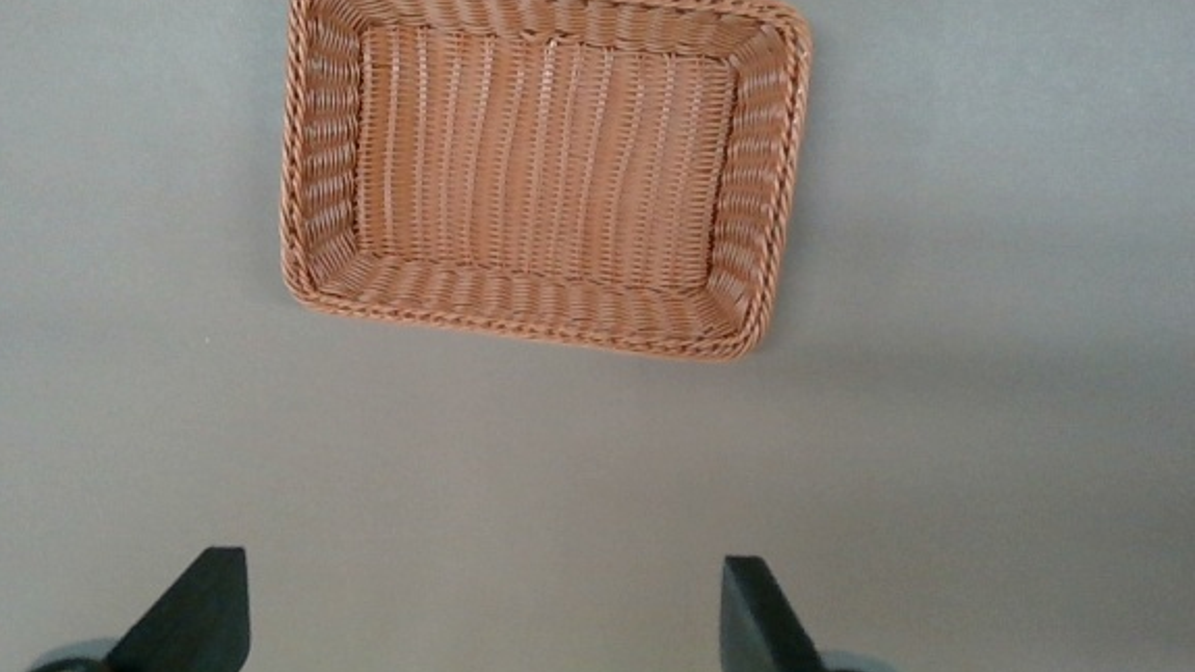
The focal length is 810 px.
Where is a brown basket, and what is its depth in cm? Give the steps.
Pixel: (533, 154)
Endpoints: (286, 127), (790, 183)
Apparent size = √((790 - 286)² + (183 - 127)²) = 507 px
True size ≈ 34.3 cm
Depth = focal length · true size / apparent size = 810 · 34.3 / 507 = 54.8 cm
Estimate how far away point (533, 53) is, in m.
0.59
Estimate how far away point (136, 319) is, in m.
0.65
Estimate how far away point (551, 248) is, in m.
0.61
